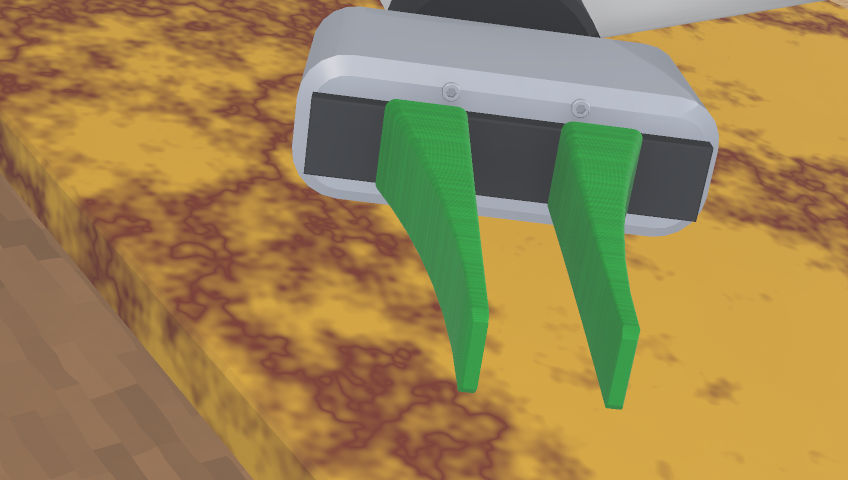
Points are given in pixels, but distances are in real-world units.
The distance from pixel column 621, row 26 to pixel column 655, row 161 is 15.9 centimeters.
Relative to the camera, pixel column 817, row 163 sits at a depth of 69.9 centimeters.
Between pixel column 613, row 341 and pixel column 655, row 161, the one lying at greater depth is pixel column 655, row 161.
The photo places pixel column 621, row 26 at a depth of 47.8 centimeters.
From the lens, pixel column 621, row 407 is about 23.6 centimeters away.
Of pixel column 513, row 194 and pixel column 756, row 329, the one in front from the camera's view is pixel column 513, row 194.
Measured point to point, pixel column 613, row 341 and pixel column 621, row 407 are 1.2 centimeters apart.
